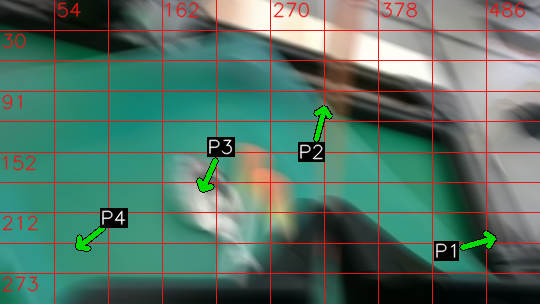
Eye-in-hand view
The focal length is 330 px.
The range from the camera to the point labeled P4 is 7.5 inches.
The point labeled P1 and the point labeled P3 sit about 9.5 inches from each other.
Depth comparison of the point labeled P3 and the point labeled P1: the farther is the point labeled P1.
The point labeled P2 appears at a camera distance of 9.3 inches.
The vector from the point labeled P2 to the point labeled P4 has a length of 7.0 inches.
